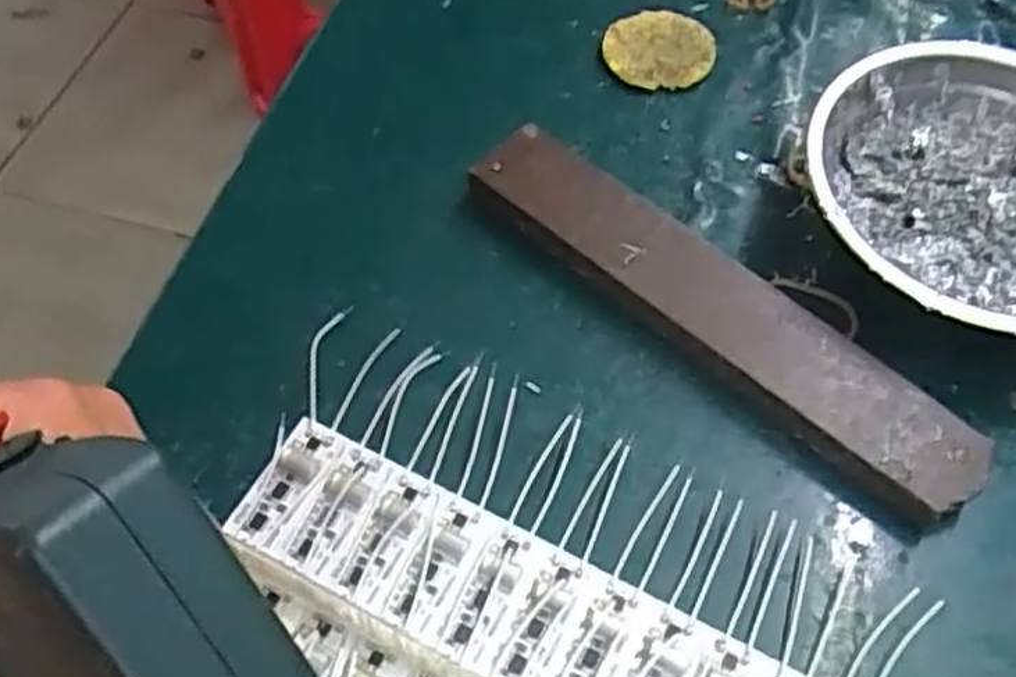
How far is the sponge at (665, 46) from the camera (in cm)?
39.6
